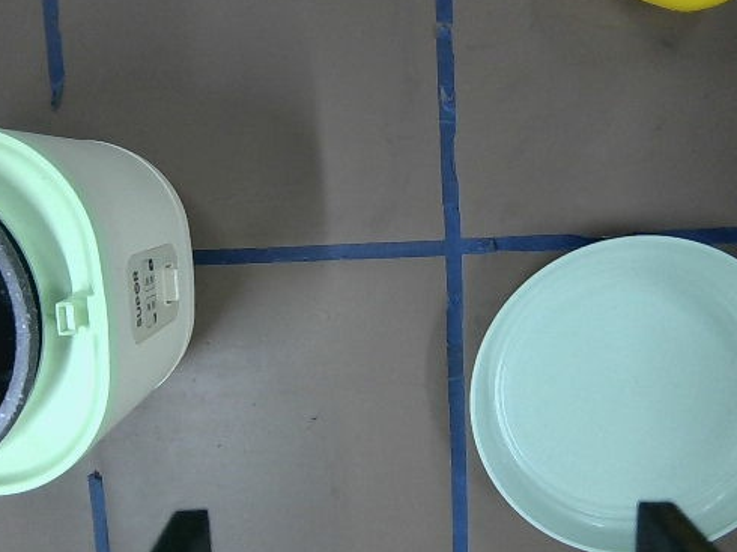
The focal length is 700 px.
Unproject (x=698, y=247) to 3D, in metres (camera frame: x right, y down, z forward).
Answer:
(0.193, -0.017, 0.405)

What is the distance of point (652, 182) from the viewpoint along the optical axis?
1.386 feet

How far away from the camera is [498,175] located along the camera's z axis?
1.407 ft

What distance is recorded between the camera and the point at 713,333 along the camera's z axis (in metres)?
0.427

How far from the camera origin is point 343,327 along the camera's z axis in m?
0.452

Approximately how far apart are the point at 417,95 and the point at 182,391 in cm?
24.7

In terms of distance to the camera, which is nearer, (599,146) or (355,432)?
(599,146)

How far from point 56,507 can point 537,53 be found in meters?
0.440

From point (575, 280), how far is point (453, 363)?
0.093 metres

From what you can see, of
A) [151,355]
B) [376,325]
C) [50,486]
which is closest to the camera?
[151,355]

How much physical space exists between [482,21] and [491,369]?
0.212m

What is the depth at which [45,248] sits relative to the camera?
294 millimetres

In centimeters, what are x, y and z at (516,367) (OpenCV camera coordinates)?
(9.3, 5.7, 43.5)

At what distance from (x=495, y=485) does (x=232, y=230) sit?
0.786 feet

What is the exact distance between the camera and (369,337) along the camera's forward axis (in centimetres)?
45.2

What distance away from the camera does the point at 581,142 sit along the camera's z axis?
1.384 ft

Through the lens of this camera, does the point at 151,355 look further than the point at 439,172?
No

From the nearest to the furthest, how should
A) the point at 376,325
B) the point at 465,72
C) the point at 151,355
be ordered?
the point at 151,355 → the point at 465,72 → the point at 376,325

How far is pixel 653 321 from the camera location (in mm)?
429

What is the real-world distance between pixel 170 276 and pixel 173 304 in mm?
19

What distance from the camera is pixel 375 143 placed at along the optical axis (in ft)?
1.416

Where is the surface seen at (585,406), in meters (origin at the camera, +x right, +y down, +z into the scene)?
(0.138, 0.083, 0.441)
